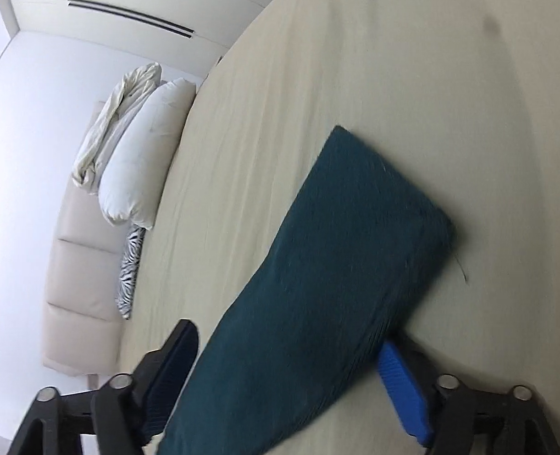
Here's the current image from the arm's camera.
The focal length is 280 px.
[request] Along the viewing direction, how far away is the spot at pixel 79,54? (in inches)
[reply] 57.6in
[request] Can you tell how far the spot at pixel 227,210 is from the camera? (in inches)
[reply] 11.2in
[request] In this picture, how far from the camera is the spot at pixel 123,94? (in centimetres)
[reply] 92.2cm
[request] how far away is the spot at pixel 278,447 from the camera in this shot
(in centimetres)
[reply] 13.0cm
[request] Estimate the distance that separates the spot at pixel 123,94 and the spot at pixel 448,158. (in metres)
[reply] 1.193m
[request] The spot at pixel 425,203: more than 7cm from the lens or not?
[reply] yep
